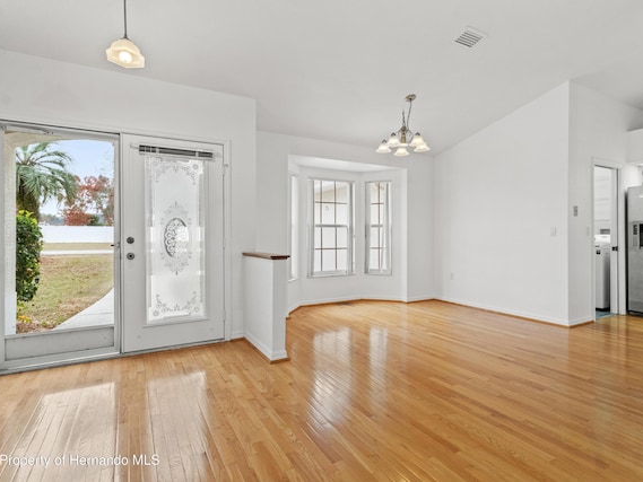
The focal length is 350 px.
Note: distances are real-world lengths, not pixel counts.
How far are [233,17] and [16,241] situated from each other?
2776mm

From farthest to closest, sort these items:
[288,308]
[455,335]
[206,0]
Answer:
[288,308], [455,335], [206,0]

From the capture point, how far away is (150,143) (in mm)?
3511

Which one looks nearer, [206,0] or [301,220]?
[206,0]

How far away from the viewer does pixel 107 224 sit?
3522 mm

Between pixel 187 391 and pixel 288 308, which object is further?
pixel 288 308

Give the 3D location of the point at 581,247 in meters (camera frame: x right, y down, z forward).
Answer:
(3.49, 0.09, 4.75)

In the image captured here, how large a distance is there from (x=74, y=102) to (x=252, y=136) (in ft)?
5.66

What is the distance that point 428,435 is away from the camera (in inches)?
81.8

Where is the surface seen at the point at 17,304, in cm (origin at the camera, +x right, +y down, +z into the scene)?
(-282, 59, 317)

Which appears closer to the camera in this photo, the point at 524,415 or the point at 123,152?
the point at 524,415

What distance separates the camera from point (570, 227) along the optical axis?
15.1 ft

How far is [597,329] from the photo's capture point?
14.7 feet

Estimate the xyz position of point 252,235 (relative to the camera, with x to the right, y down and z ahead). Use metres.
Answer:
(-0.82, -0.07, 4.09)

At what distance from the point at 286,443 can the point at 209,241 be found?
7.89ft

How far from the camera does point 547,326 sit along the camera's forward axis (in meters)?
4.58

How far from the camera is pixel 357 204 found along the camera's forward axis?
6.42 m

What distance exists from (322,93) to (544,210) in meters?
3.38

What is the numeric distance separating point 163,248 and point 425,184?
4666 millimetres

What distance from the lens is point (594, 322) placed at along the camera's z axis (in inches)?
190

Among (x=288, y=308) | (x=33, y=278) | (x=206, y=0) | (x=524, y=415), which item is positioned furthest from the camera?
(x=288, y=308)

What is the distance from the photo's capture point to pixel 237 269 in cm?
400

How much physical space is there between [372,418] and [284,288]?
4.83 feet
